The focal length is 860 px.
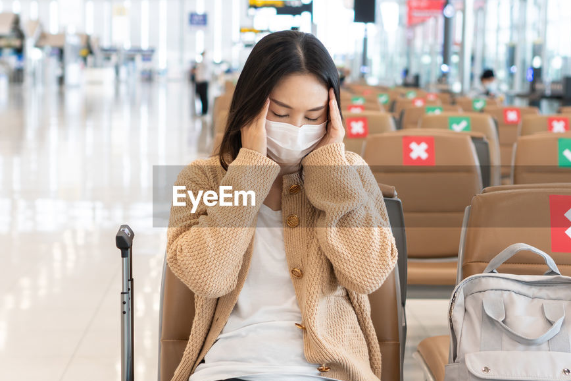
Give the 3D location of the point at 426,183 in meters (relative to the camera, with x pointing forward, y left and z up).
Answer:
(3.59, -0.59, 0.03)

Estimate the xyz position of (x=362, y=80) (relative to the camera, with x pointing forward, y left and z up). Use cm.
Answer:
(2437, -217, 313)

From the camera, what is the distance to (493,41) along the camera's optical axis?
19795 millimetres

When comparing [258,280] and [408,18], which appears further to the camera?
[408,18]

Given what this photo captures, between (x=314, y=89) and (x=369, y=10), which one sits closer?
(x=314, y=89)

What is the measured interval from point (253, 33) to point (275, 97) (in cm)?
1357

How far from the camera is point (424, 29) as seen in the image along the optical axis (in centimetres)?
2699

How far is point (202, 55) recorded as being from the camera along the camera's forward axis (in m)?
20.8

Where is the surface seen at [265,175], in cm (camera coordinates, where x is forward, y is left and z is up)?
(188, 4, 3)

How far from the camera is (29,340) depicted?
12.3 ft

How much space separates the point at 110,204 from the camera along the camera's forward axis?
7.22m

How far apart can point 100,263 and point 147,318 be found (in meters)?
1.18

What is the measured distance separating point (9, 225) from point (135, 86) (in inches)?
1398

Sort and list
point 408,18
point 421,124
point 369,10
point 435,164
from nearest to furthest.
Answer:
point 435,164
point 421,124
point 369,10
point 408,18

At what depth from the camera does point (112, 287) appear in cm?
465

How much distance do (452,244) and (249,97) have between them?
6.24 ft

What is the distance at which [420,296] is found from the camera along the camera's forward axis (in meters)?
3.20

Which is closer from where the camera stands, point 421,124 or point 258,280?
point 258,280

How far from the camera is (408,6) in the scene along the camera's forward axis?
20.7 meters

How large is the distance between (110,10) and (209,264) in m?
51.2

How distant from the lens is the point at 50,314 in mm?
4155

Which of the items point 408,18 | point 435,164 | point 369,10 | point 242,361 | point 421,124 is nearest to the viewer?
point 242,361

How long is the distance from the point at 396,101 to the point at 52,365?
6.50 m
